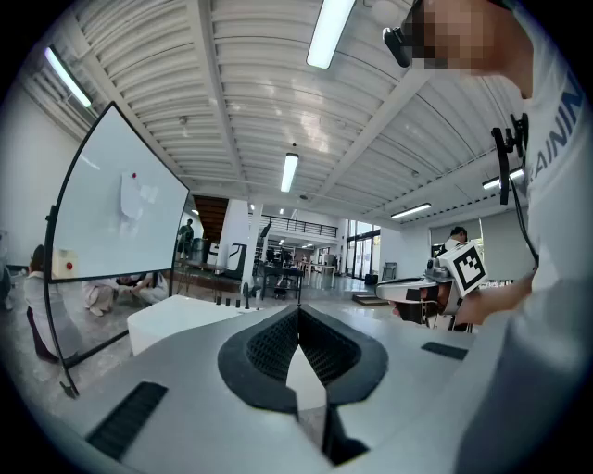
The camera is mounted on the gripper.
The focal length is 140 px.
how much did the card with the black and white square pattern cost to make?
Can't tell the cost of the patterned card from a photo.
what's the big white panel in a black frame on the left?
a whiteboard
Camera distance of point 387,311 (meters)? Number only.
3.10
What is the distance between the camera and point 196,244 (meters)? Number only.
4.36
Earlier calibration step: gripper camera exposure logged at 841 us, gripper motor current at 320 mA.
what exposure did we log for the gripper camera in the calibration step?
The gripper camera exposure was logged at 841 us.
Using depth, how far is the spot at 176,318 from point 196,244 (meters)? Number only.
4.41
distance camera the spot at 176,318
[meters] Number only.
0.82
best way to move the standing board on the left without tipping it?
hold the frame, push slowly and keep it upright
